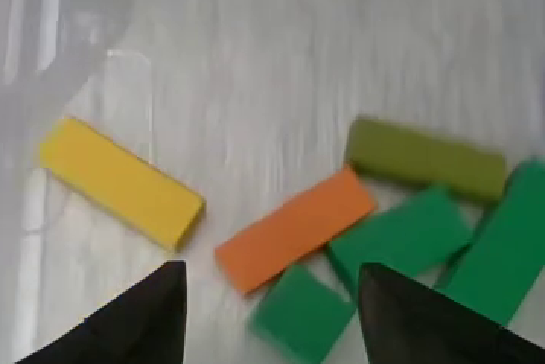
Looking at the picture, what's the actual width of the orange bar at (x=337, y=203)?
2.3 cm
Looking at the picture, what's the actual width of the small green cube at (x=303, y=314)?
3.2 cm
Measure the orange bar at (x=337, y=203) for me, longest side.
It's about 7.3 cm long.
